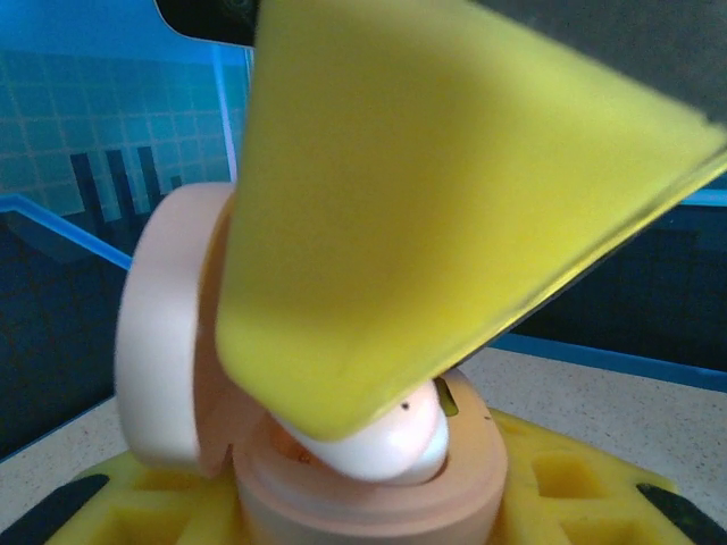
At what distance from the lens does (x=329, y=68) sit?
2.8 centimetres

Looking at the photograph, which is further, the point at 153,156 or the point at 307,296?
the point at 153,156

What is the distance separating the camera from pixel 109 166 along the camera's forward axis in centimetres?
54.5

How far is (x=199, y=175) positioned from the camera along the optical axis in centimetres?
66.2

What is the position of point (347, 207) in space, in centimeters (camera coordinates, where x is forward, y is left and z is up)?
(3.1, 0.1, 0.4)

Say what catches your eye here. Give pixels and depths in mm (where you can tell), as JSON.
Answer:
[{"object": "pale pink earbud", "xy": [381, 437], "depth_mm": 43}, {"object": "pink charging case", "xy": [375, 483]}]

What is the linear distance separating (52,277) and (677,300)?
74.8 centimetres

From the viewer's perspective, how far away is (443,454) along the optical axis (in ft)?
0.18

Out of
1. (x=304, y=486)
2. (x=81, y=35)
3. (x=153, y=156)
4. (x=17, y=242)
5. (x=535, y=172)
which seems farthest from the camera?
(x=153, y=156)

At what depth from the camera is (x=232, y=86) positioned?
0.69 meters

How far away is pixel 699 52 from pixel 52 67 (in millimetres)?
617

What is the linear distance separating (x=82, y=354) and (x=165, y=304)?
60.7 centimetres

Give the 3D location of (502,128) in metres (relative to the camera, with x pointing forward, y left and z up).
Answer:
(0.027, -0.008, 0.009)

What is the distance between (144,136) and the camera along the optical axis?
581 millimetres

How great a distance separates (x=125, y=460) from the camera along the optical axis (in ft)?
0.21

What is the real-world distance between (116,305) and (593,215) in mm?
644

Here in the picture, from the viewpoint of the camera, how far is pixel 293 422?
0.126ft

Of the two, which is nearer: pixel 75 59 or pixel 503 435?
pixel 503 435
